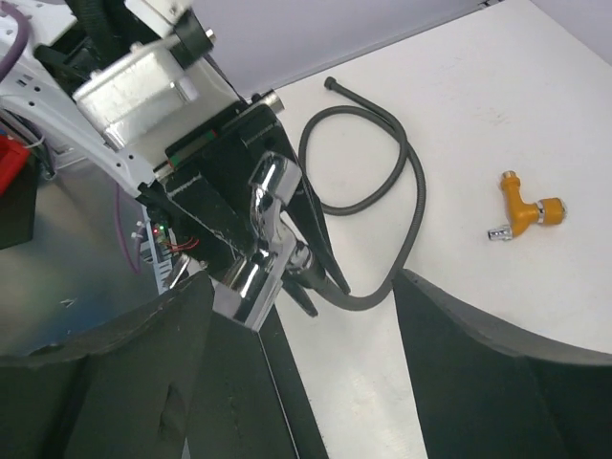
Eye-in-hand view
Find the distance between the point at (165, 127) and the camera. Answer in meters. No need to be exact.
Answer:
0.19 meters.
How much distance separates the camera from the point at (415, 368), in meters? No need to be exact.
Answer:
I'd say 0.12 meters.
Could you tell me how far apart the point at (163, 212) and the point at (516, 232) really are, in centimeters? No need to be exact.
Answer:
roughly 50 centimeters
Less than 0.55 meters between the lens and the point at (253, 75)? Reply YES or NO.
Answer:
NO
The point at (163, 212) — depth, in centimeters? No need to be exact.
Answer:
Approximately 52 centimeters.
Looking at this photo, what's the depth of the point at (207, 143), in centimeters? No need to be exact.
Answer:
19 centimeters or so.
